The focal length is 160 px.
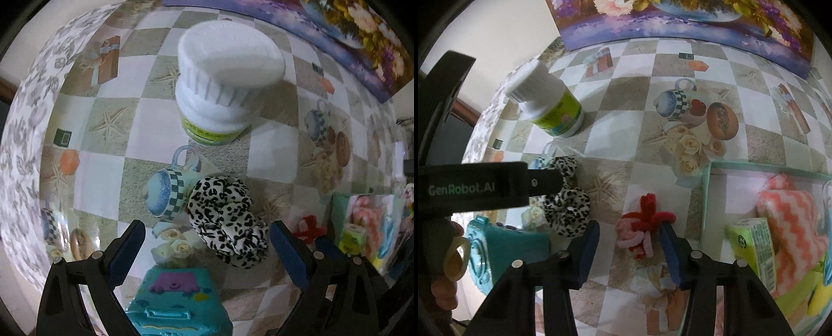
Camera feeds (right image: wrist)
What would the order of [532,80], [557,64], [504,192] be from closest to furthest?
1. [504,192]
2. [532,80]
3. [557,64]

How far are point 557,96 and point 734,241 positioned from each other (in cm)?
21.2

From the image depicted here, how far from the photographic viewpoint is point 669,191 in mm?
146

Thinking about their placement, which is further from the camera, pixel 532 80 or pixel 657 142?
pixel 657 142

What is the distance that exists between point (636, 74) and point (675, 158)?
0.473ft

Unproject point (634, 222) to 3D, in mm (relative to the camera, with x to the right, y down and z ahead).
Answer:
(6, 33, 128)

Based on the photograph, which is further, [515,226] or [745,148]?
[515,226]

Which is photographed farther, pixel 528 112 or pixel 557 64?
pixel 557 64

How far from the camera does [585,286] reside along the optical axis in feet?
0.464

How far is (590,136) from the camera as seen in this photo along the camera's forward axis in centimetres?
18.4

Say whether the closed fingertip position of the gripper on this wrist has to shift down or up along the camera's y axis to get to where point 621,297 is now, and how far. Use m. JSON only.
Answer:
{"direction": "down", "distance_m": 0.081}

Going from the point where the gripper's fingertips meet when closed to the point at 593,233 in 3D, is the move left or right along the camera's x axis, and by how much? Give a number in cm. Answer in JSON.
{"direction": "left", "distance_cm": 2.5}

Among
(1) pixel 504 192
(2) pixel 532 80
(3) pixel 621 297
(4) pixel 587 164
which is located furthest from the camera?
(4) pixel 587 164

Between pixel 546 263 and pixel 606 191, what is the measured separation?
3.97 inches

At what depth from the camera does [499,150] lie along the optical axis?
229 mm

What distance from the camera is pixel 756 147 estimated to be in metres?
0.130

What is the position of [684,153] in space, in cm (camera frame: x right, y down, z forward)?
(5.7, -2.9, 15.0)

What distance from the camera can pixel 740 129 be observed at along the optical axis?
5.45 inches

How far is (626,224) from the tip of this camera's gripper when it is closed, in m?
0.004

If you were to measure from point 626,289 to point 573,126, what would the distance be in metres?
0.191

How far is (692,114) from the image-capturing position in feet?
0.517

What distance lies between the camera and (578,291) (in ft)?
0.465

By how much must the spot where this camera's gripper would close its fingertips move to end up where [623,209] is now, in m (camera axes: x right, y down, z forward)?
(-0.005, -0.010, 0.024)

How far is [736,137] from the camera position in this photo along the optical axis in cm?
13.8

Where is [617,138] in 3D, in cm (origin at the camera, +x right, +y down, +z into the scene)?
(-1.2, -4.9, 17.4)

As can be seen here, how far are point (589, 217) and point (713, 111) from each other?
0.183 metres

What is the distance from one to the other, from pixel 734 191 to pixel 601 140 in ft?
0.499
